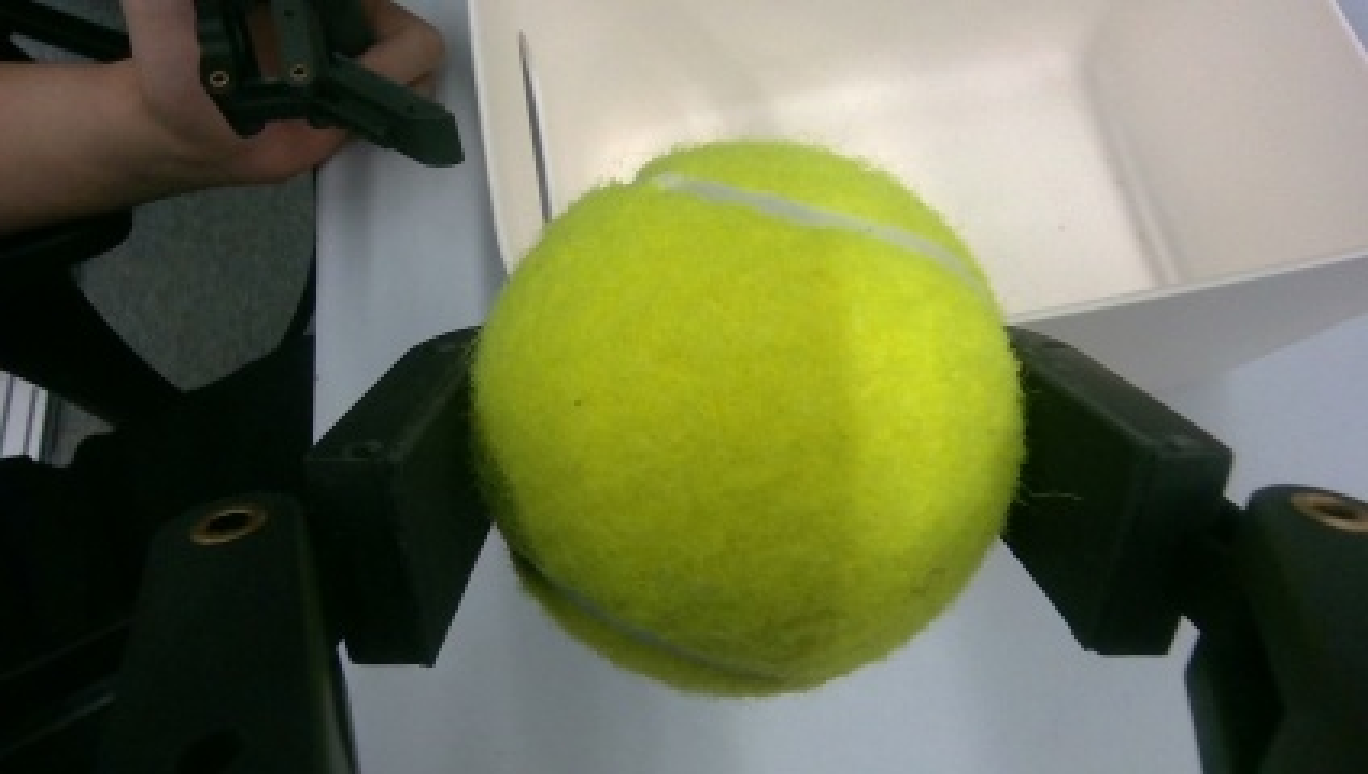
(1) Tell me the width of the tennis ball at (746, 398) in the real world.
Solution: 62mm
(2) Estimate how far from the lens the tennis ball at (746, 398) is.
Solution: 68mm
